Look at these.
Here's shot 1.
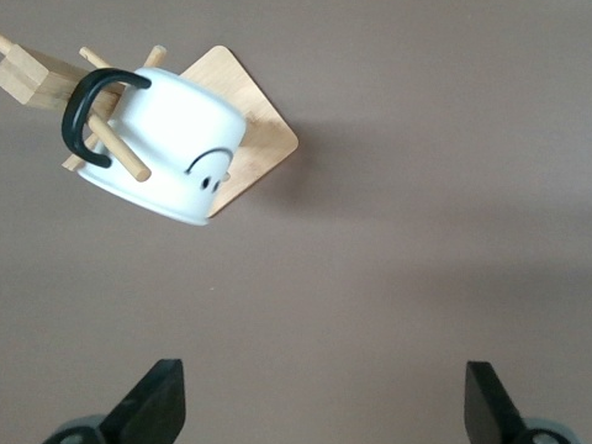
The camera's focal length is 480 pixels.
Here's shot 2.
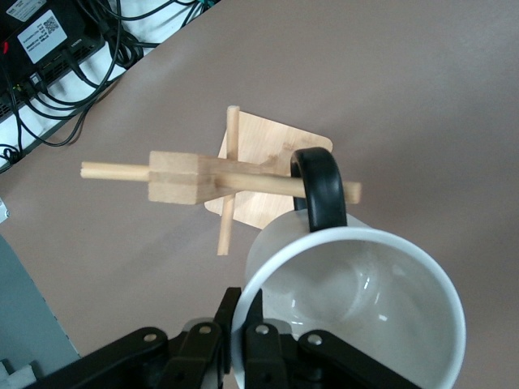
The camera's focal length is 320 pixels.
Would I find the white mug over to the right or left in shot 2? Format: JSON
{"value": "right"}
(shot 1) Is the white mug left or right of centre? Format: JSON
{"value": "left"}
